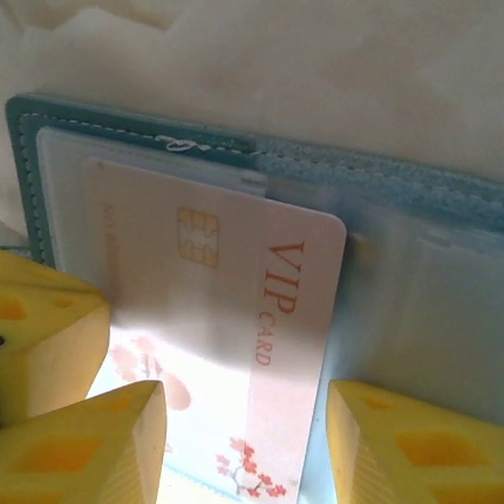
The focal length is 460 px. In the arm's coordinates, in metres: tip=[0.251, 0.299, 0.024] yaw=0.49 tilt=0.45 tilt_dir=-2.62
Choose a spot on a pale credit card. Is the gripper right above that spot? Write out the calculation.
Pale credit card: pixel (218, 281)
Where the gripper would land: (259, 381)
Error right in the picture ≈ -0.009 m
Error up in the picture ≈ 0.023 m
Picture right, in the arm's axes = (cos(yaw), sin(yaw)) = (cos(0.49), sin(0.49)) = (0.882, 0.471)
Picture up, in the arm's axes = (-sin(yaw), cos(yaw)) = (-0.471, 0.882)
Move = error right · picture right + error up · picture up = -0.009 · (0.882, 0.471) + 0.023 · (-0.471, 0.882) = (-0.019, 0.016) m
New position = tip + move = (0.251, 0.299) + (-0.019, 0.016) = (0.232, 0.315) m
Length of the move = √((-0.019)² + 0.016²) = 0.025 m
Lined up (within 0.02 m)? 0.025 ≥ 0.02, so no
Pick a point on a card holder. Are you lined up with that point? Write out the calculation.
Card holder: pixel (476, 304)
Where the gripper would land: (259, 381)
Error right in the picture ≈ 0.037 m
Error up in the picture ≈ 0.028 m
Picture right, in the arm's axes = (cos(yaw), sin(yaw)) = (cos(0.49), sin(0.49)) = (0.882, 0.471)
Picture up, in the arm's axes = (-sin(yaw), cos(yaw)) = (-0.471, 0.882)
Move = error right · picture right + error up · picture up = 0.037 · (0.882, 0.471) + 0.028 · (-0.471, 0.882) = (0.019, 0.042) m
New position = tip + move = (0.251, 0.299) + (0.019, 0.042) = (0.270, 0.341) m
Length of the move = √(0.019² + 0.042²) = 0.046 m
Lined up (within 0.02 m)? 0.046 ≥ 0.02, so no
